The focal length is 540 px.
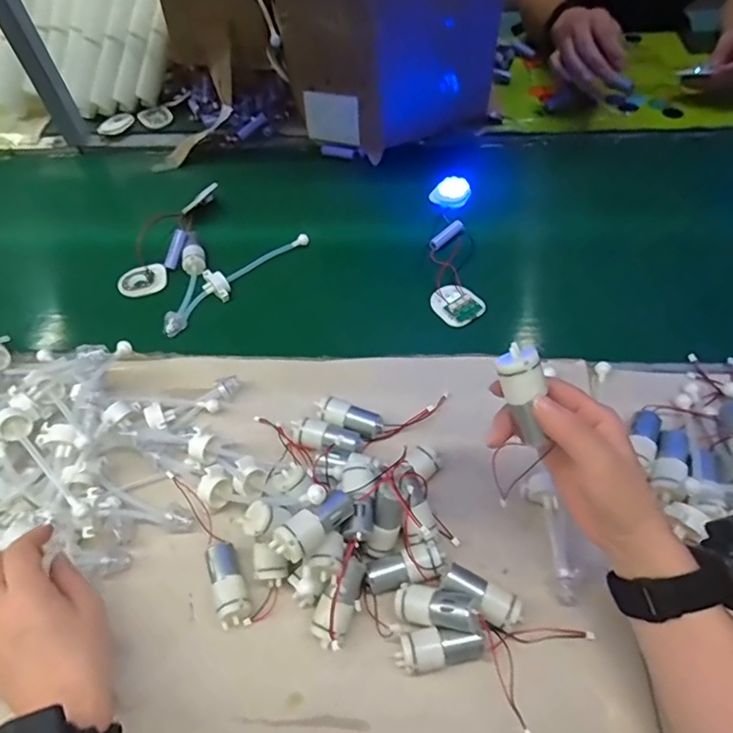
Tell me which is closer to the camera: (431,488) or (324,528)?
(324,528)

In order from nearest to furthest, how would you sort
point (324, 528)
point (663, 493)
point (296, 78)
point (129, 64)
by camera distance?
1. point (324, 528)
2. point (663, 493)
3. point (296, 78)
4. point (129, 64)

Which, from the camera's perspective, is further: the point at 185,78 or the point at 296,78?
the point at 185,78

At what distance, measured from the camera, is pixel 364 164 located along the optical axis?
0.797m

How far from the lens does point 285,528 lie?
0.376 meters

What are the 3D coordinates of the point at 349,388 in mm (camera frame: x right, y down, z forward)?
(-18, 23, 549)

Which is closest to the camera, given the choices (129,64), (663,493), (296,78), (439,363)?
(663,493)

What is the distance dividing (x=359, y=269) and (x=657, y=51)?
72.6 cm

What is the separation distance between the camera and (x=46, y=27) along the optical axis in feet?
2.782

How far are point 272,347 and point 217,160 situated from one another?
0.325 meters

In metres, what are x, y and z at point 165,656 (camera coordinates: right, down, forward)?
(-0.155, 0.224, 0.413)

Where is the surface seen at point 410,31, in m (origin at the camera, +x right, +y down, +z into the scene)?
(0.055, -0.423, 0.682)

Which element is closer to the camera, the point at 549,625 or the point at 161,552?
the point at 549,625

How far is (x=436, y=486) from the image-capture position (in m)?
0.471

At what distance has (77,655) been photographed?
327 millimetres

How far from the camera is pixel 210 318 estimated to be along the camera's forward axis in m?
0.696

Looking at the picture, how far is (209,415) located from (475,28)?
583 millimetres

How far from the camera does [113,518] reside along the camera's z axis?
1.510ft

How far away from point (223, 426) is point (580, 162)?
26.80 inches

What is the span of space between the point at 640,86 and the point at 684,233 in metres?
0.247

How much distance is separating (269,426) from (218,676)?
0.212m

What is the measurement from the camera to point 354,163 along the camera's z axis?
2.627ft

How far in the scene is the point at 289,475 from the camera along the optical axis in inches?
17.38
